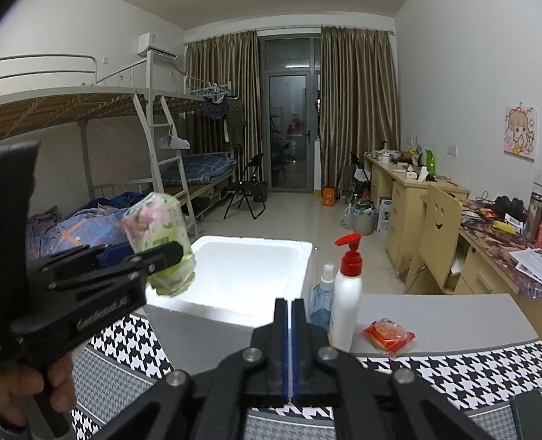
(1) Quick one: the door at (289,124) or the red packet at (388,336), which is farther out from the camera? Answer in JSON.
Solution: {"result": "door"}
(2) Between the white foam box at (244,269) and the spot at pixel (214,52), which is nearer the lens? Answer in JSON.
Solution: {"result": "white foam box at (244,269)"}
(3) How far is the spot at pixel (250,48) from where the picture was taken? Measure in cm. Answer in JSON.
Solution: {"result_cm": 319}
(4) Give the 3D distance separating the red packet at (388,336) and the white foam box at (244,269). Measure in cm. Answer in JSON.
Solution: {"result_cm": 26}
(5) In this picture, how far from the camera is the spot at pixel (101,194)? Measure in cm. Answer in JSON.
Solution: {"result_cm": 219}
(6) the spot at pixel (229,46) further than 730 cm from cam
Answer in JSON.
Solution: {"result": false}
